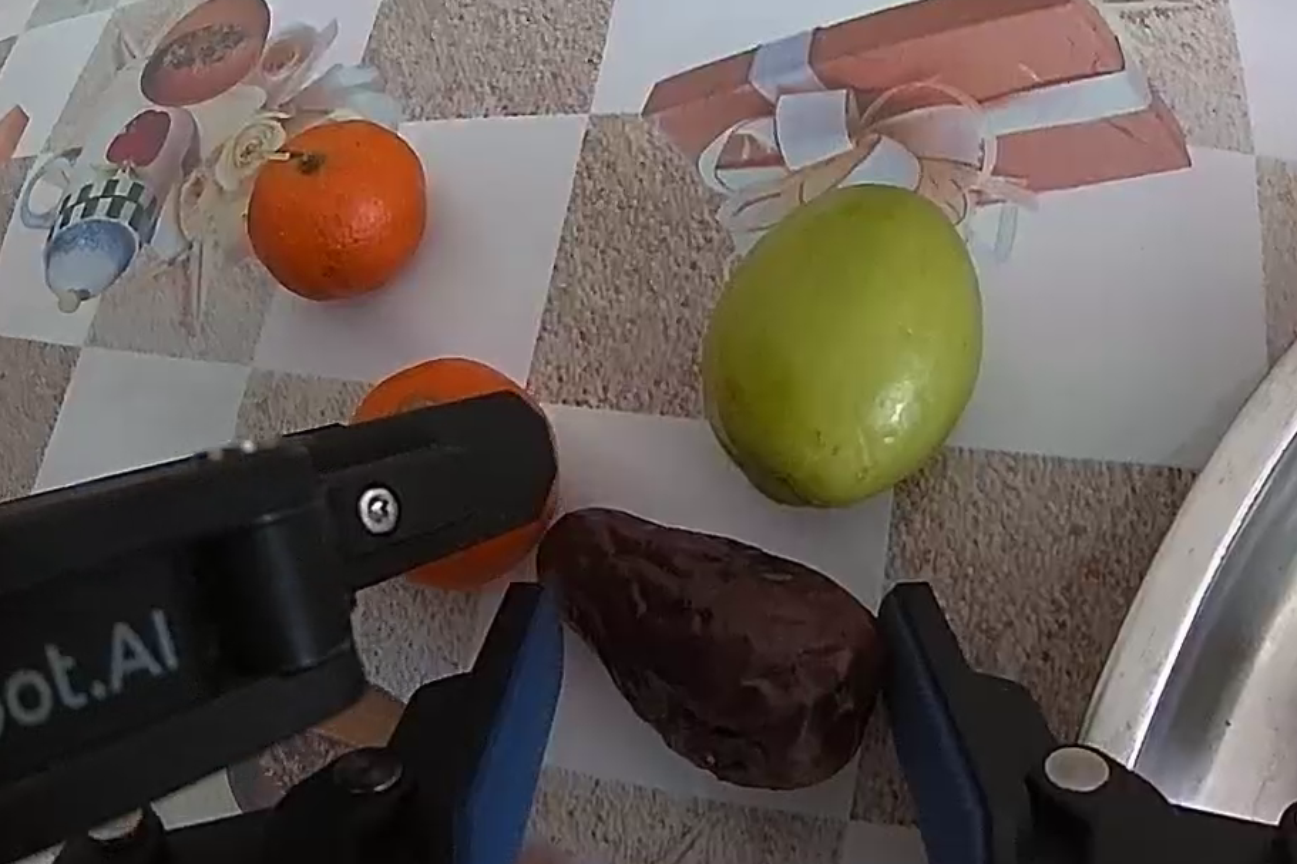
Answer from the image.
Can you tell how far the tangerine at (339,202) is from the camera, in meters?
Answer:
0.143 m
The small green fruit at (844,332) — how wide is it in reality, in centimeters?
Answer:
4.3 cm
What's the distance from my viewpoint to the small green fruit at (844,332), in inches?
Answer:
4.3 in
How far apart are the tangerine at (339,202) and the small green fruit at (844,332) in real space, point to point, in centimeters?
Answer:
9.3 cm
